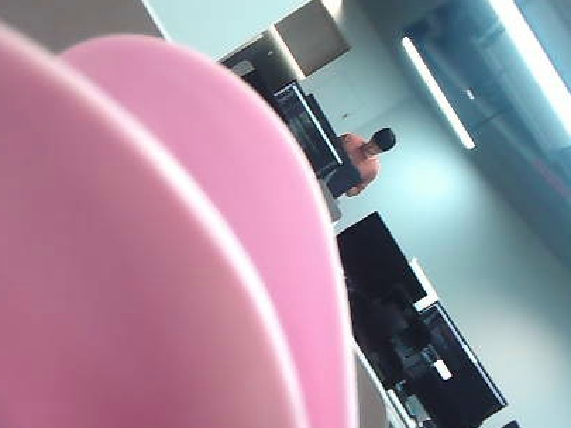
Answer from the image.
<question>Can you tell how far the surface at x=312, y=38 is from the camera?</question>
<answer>Around 656.3 centimetres.</answer>
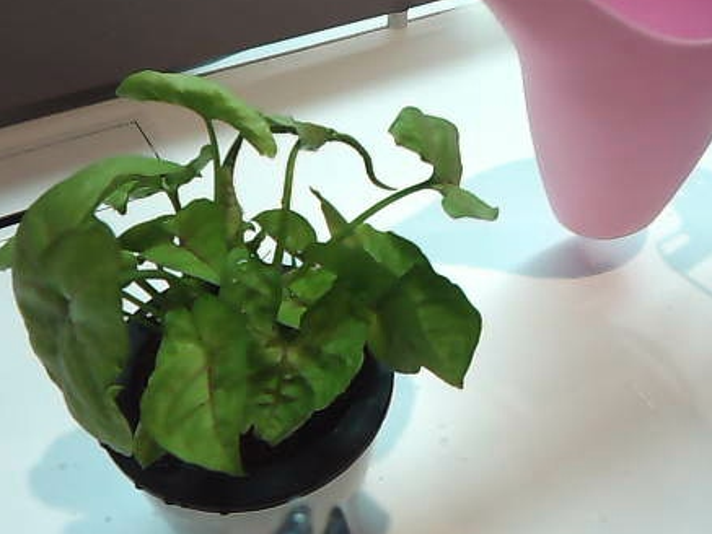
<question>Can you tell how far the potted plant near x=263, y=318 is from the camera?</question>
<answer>Around 25.9 centimetres.</answer>
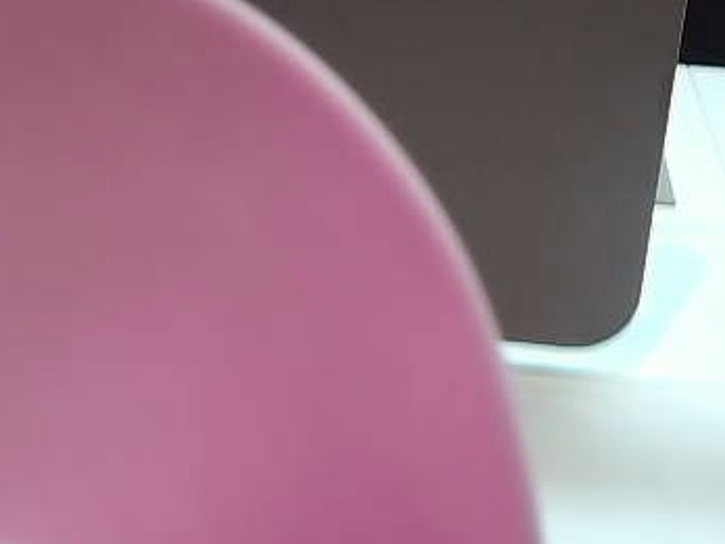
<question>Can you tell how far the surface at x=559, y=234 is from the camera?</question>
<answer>Around 46.5 centimetres.</answer>
